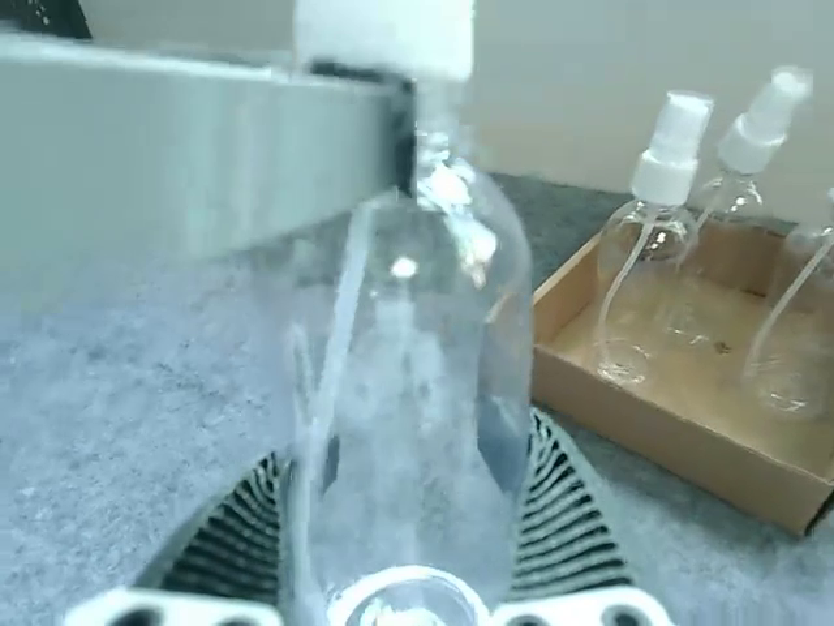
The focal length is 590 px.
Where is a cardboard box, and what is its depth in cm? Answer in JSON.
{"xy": [699, 427], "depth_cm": 23.9}
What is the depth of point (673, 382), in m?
0.314
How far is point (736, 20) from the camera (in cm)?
36.4
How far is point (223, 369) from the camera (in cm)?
34.8
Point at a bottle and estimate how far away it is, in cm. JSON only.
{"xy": [649, 235], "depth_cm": 26.1}
